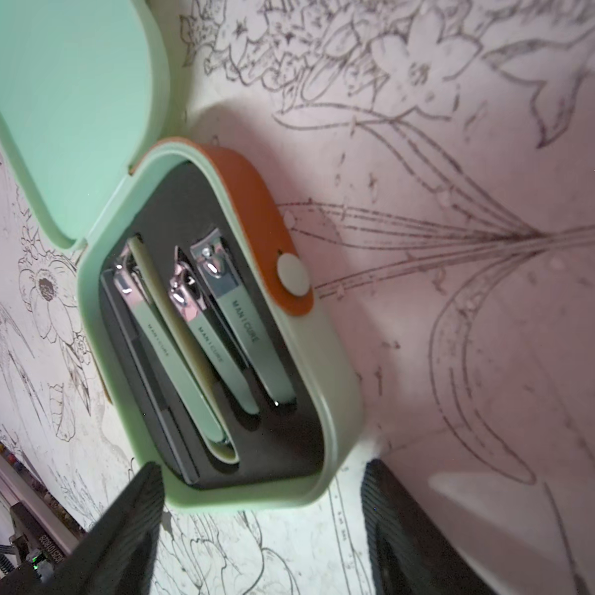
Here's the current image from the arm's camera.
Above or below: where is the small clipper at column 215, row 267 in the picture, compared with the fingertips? Above.
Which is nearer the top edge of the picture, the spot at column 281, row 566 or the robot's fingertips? The robot's fingertips.
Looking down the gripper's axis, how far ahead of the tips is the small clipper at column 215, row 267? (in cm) Roughly 3.3 centimetres.
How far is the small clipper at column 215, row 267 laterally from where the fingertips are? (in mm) Left 15 millimetres.
